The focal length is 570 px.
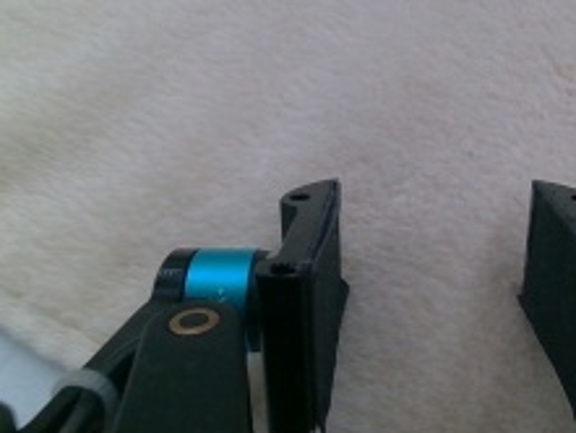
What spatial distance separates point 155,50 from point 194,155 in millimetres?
34

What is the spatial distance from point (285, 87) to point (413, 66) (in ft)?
0.10

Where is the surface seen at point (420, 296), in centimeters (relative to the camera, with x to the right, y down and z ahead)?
(2.7, 1.6, 11.1)

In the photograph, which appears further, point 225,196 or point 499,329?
point 225,196

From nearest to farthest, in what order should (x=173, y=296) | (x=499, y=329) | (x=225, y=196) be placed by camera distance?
(x=173, y=296) → (x=499, y=329) → (x=225, y=196)

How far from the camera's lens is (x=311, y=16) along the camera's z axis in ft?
0.49

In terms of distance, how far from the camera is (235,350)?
66 millimetres

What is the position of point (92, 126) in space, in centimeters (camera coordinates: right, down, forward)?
(-4.5, -2.1, 14.0)

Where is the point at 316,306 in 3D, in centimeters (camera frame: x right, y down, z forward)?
(0.4, 1.2, 7.4)

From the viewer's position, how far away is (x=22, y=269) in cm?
12.6

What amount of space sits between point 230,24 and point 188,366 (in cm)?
10.9

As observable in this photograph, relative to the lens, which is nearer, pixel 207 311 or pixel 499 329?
pixel 207 311

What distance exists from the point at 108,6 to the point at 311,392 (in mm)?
125

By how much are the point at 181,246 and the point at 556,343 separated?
0.08 metres

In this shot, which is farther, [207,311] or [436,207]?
[436,207]

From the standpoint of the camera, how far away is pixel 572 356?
7.4 centimetres

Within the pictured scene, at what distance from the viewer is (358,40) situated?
0.14m

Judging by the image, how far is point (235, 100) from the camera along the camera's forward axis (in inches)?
5.46

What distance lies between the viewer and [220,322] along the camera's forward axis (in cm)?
7.0

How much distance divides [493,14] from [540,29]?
0.043 feet

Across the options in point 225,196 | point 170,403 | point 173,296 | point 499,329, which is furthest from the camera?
point 225,196

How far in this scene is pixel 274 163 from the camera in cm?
13.0

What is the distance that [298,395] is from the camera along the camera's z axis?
7.4 cm
